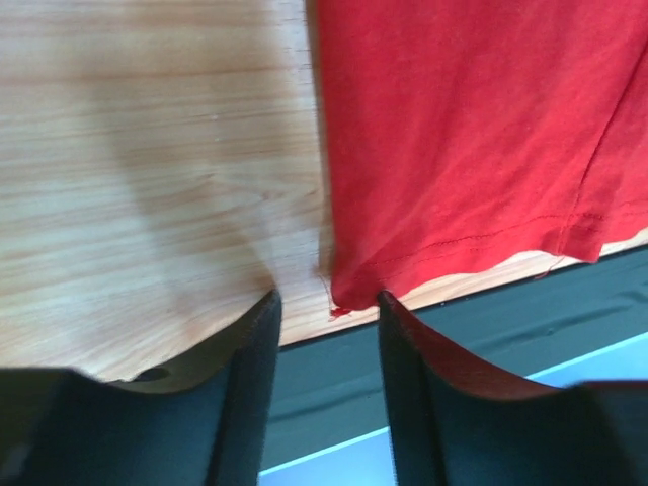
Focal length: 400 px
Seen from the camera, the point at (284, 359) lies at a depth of 17.6 centimetres.
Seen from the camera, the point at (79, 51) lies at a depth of 7.9 centimetres.
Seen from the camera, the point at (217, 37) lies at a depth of 8.6 centimetres.
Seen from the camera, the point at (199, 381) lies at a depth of 6.7 centimetres.
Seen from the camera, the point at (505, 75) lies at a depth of 11.4 centimetres.
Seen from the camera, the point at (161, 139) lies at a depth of 9.6 centimetres.
